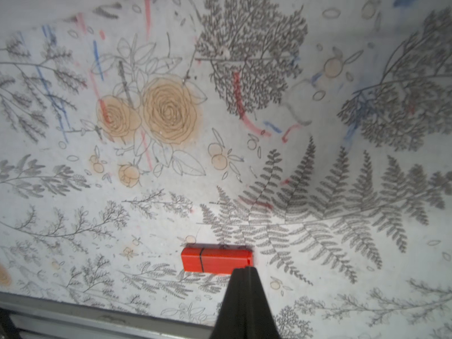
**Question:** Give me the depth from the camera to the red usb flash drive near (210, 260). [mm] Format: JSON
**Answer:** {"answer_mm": 144}

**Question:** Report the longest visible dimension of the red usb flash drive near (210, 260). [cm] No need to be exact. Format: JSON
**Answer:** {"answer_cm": 6}

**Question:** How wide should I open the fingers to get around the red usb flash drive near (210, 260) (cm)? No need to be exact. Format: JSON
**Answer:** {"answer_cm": 2}

